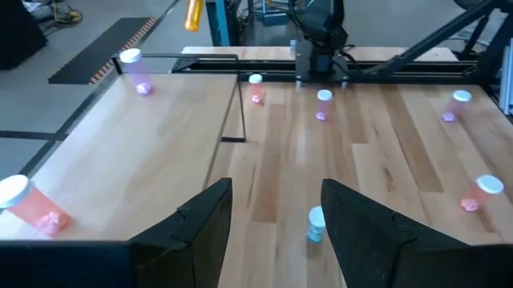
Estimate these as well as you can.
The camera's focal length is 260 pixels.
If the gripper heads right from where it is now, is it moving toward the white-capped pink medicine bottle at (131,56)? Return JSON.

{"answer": false}

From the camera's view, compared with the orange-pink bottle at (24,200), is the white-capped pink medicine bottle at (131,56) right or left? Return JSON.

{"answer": "right"}

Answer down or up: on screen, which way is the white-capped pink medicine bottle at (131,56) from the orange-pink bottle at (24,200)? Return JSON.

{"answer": "up"}

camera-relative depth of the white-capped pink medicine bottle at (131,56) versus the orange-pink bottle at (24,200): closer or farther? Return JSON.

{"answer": "farther"}

